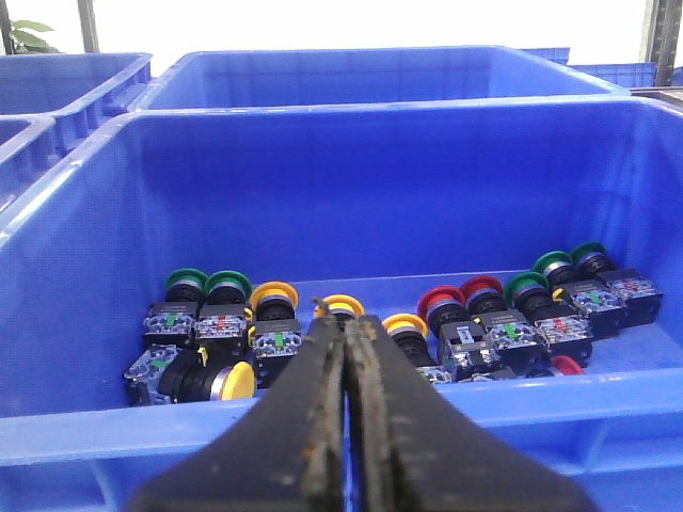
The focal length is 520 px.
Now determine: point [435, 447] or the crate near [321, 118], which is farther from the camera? As for point [435, 447] and the crate near [321, 118], the farther away is the crate near [321, 118].
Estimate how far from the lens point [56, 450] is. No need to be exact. The range from the camera to point [56, 450] is 5 in.
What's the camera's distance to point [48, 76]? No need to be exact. Point [48, 76] appears at a camera distance of 26 in.
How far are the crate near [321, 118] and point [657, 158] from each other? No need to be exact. A string stretched from the crate near [321, 118] to point [657, 158] would measure 10 in.
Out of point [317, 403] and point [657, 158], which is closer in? Of the two, point [317, 403] and point [657, 158], the one nearest the camera is point [317, 403].
